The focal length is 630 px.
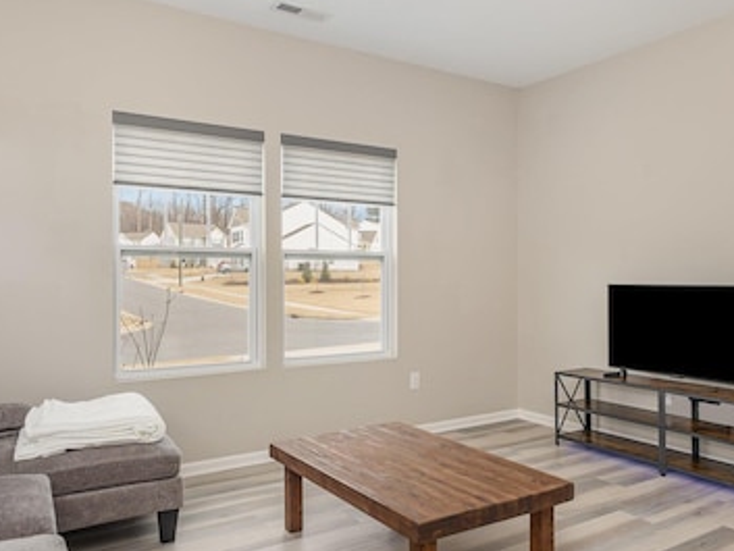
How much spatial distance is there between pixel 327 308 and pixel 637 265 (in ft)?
7.10

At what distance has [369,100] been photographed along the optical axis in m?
4.50

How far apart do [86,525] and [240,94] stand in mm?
2593

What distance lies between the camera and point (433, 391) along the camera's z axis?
4.79m

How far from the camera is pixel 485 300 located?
5.06 meters

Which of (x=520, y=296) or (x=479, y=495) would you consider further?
(x=520, y=296)

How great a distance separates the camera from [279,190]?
4.15 meters

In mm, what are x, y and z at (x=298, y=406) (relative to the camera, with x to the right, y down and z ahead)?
(-451, 868, 4204)

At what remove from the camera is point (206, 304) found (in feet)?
13.1

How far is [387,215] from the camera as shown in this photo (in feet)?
15.4

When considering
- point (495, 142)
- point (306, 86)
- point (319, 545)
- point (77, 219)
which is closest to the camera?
point (319, 545)

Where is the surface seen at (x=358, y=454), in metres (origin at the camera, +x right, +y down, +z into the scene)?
(-0.03, 0.79, 2.81)

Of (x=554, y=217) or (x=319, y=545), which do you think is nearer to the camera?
(x=319, y=545)

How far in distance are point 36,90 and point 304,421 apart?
2511 millimetres

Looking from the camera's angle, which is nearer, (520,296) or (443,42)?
(443,42)

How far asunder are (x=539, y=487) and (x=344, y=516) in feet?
3.75

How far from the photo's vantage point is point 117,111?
11.9ft

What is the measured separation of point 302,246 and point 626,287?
219 cm

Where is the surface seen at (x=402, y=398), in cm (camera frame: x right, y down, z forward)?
(26, 90, 464)

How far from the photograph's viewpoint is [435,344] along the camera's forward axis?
4808 millimetres

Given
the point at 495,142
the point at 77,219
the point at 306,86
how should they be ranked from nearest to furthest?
the point at 77,219 < the point at 306,86 < the point at 495,142

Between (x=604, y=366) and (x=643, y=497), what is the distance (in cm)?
133

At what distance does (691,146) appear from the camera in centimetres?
398
